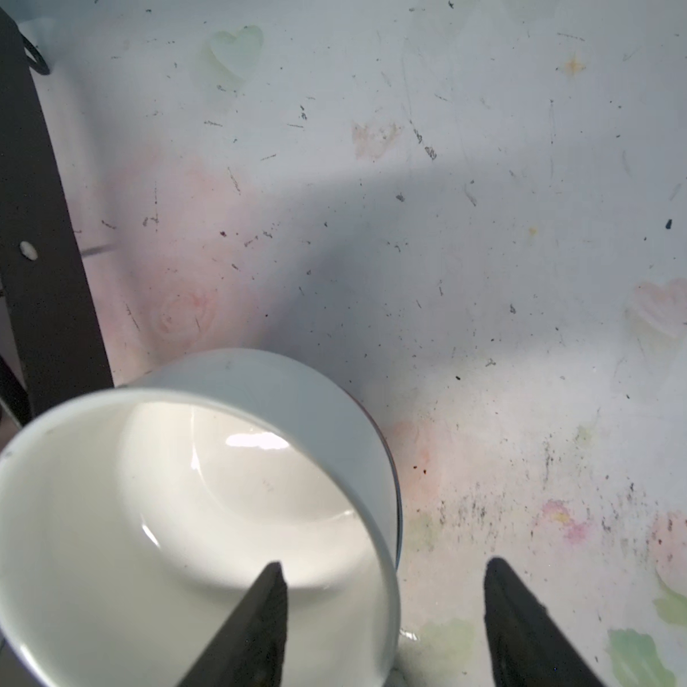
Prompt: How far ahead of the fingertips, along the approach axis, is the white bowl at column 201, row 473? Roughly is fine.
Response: 4 cm

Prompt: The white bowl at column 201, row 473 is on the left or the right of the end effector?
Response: left

